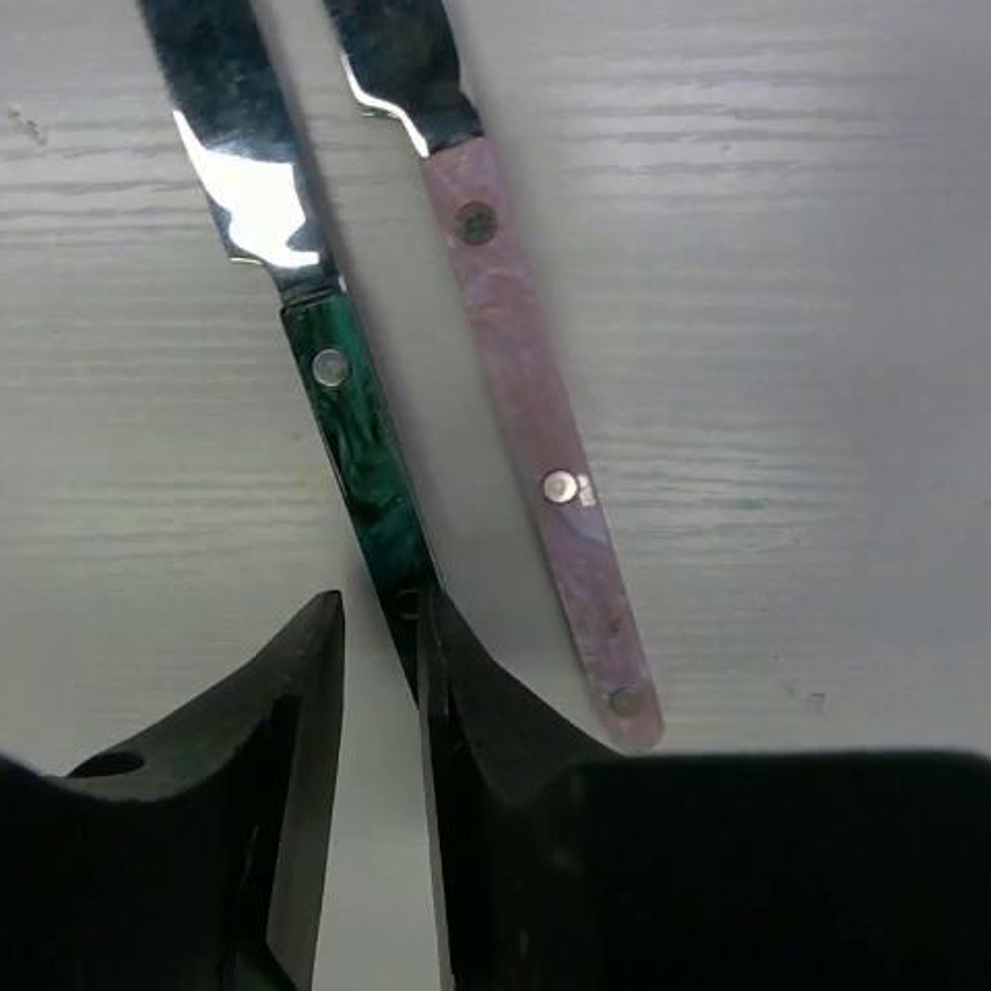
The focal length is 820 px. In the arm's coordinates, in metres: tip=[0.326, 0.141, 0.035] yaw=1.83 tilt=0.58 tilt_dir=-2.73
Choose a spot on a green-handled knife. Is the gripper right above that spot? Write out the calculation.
Green-handled knife: pixel (232, 118)
Going straight down, the gripper lands at: (383, 598)
Offset right in the image ≈ -0.022 m
Offset up in the image ≈ 0.084 m
Image right, in the arm's axes = (cos(yaw), sin(yaw)) = (cos(1.83), sin(1.83)) = (-0.256, 0.967)
Image up, in the arm's axes = (-sin(yaw), cos(yaw)) = (-0.967, -0.256)
Move = offset right × image right + offset up × image up = -0.022 × (-0.256, 0.967) + 0.084 × (-0.967, -0.256) = (-0.076, -0.043) m
Target = tip + move = (0.326, 0.141) + (-0.076, -0.043) = (0.250, 0.098) m
Distance to move = √((-0.076)² + (-0.043)²) = 0.087 m
Lined up (within 0.02 m)? 0.087 ≥ 0.02, so no
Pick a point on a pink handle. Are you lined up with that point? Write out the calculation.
Pink handle: pixel (461, 176)
Going straight down, the gripper lands at: (383, 598)
Offset right in the image ≈ 0.014 m
Offset up in the image ≈ 0.074 m
Image right, in the arm's axes = (cos(yaw), sin(yaw)) = (cos(1.83), sin(1.83)) = (-0.256, 0.967)
Image up, in the arm's axes = (-sin(yaw), cos(yaw)) = (-0.967, -0.256)
Move = offset right × image right + offset up × image up = 0.014 × (-0.256, 0.967) + 0.074 × (-0.967, -0.256) = (-0.075, -0.005) m
Target = tip + move = (0.326, 0.141) + (-0.075, -0.005) = (0.251, 0.136) m
Distance to move = √((-0.075)² + (-0.005)²) = 0.075 m
Lined up (within 0.02 m)? 0.075 ≥ 0.02, so no
